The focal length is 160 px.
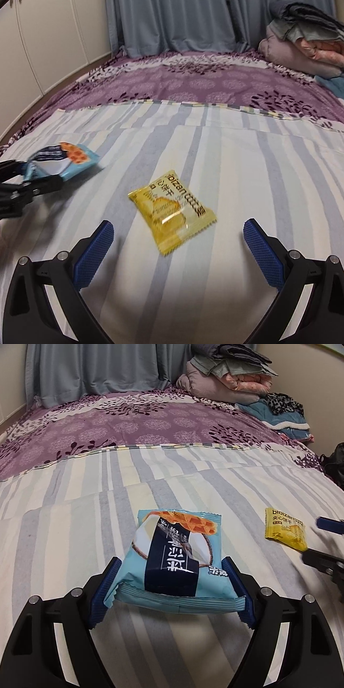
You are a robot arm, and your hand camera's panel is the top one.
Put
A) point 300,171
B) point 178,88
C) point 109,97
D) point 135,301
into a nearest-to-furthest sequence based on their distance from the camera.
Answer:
point 135,301, point 300,171, point 178,88, point 109,97

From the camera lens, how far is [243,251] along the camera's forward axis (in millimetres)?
110

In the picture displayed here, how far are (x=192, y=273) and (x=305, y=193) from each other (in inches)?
5.70

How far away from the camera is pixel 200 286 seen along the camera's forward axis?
3.79 inches

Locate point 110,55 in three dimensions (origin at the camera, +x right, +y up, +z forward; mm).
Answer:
(-508, 931, 995)

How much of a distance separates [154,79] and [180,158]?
0.554 metres

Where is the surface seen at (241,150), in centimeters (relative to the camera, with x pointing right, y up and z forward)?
(8.9, 2.8, 19.7)

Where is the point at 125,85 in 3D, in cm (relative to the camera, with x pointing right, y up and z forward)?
(-20.4, 37.9, 61.9)

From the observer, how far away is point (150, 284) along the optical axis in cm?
10.2

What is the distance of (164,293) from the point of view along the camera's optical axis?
95 millimetres

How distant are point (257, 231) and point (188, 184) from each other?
8.9 cm

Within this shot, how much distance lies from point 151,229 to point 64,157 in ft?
0.478

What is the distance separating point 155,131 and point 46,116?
70.0 cm

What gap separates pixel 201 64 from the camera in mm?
702

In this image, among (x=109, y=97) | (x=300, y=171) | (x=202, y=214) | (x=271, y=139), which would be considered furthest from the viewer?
(x=109, y=97)

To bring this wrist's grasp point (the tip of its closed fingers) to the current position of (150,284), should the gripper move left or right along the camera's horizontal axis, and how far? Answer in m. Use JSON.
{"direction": "left", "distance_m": 0.024}

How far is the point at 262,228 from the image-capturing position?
12.0 cm

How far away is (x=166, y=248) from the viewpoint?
0.388ft

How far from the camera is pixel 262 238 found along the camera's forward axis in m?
0.080

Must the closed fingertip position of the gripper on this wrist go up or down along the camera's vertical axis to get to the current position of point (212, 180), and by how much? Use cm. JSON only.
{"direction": "up", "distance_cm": 3.0}

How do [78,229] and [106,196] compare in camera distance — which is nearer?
[78,229]

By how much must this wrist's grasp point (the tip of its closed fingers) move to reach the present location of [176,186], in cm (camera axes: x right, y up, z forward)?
(-0.3, 2.6, 2.1)

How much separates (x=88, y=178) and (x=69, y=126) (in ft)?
1.153

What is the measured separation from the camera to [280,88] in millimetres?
479

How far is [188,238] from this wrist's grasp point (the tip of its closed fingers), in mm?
17

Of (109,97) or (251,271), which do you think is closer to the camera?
(251,271)

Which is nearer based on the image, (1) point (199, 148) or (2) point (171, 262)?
(2) point (171, 262)
